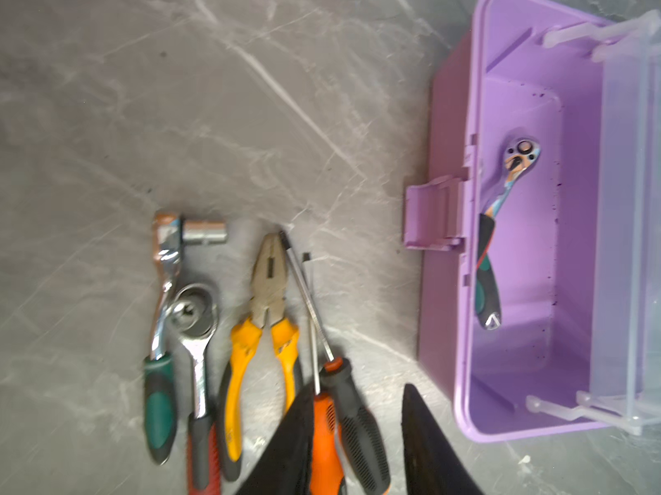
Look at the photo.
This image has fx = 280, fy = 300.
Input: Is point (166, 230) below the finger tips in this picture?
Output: No.
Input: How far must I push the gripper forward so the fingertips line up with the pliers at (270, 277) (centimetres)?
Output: Roughly 10.3 centimetres.
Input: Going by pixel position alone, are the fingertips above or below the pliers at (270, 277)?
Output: The fingertips appear below the pliers at (270, 277) in the image.
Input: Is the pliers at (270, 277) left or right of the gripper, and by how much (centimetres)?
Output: Maybe 5.9 centimetres left.
